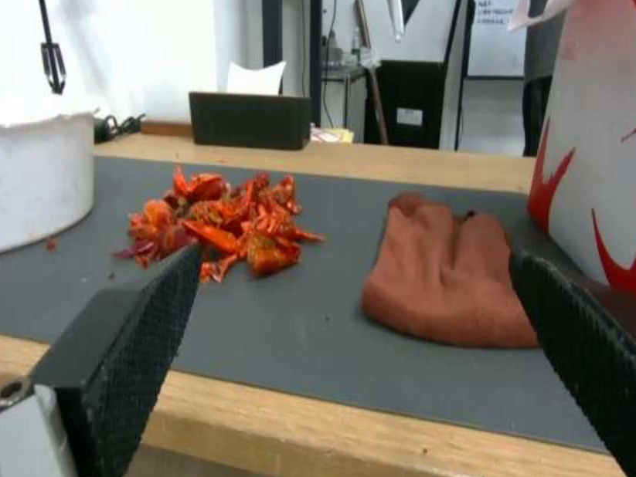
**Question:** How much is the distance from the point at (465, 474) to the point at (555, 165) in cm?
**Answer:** approximately 29.1 centimeters

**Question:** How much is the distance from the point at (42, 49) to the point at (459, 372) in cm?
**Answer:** approximately 92.7 centimeters

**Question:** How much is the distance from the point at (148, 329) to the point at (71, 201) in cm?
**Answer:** approximately 38.6 centimeters

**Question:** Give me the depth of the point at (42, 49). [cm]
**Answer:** approximately 78.1 centimeters

